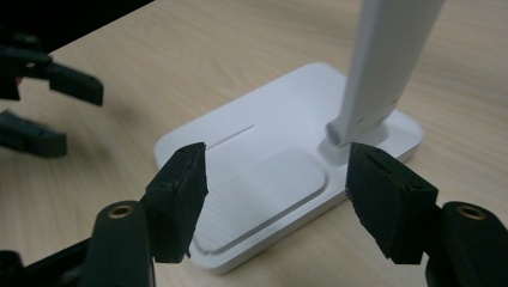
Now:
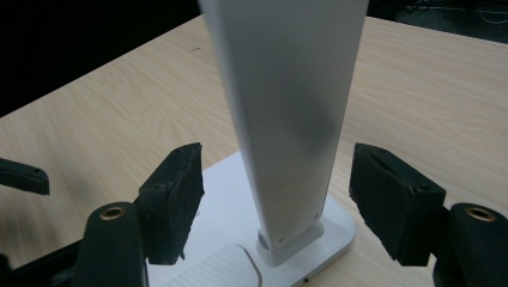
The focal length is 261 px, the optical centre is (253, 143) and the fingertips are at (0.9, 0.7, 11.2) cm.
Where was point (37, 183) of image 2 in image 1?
[93, 90]
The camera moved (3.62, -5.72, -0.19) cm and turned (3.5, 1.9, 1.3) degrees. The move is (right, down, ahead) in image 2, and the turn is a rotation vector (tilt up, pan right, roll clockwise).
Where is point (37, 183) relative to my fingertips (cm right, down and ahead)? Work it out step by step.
Match in image 1: (93, 90)
Lens distortion: small
Corrected for the turn = (93, 90) rotated by (-3.5, -1.9, -1.3) degrees = (82, 109)
Shift in y = 109 - 183 = -74 px
Pixels from centre = 109 - 143 = -34 px
Depth = (focal length · move down - pixels from centre · move ahead) / shift = (261 · (-5.72) - (-34) · (-0.19)) / (-74) = (-1492.92 - 6.46) / (-74) = -1499.38 / (-74) = 20.3 cm
Right of the camera ≈ -17.0 cm
Down from the camera ≈ 3.2 cm
Offset = (right, down, depth) - fingertips = (-17.0, 3.2, 20.3) - (0.9, 0.7, 11.2) = (-17.9, 2.5, 9.1) cm
Between the fingers? no
